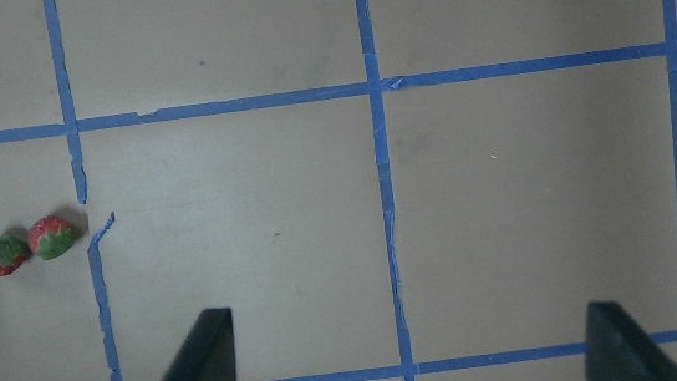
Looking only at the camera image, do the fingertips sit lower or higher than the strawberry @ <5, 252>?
lower
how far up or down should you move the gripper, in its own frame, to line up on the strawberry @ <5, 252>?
81mm down
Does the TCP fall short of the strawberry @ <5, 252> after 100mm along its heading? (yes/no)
yes
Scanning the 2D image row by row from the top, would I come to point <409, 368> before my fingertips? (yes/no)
no
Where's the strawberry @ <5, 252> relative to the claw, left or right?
left
